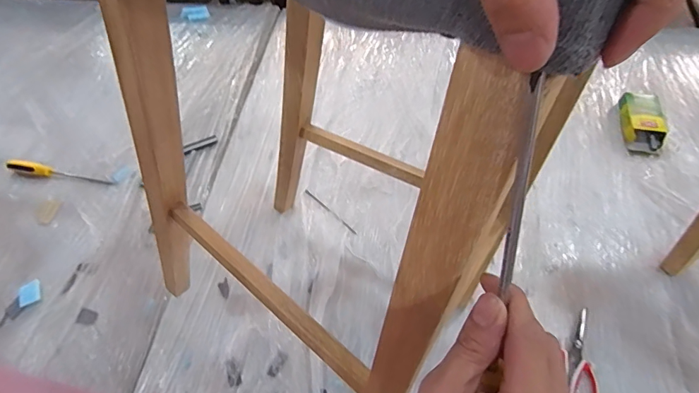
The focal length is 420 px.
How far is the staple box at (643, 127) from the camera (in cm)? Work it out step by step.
Edges: (643, 94), (643, 153)
True span across the view ≈ 13.6 cm
Apparent span = 153 − 94 = 59 px
Distance = focal length × true span / apparent span = 420 × 13.6 / 59 = 96.8 cm
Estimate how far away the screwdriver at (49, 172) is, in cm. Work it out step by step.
Edges: (5, 165), (115, 181)
True span across the view ≈ 26.6 cm
Apparent span = √((115 − 5)² + (181 − 165)²) = 111 px
Distance = focal length × true span / apparent span = 420 × 26.6 / 111 = 100.6 cm
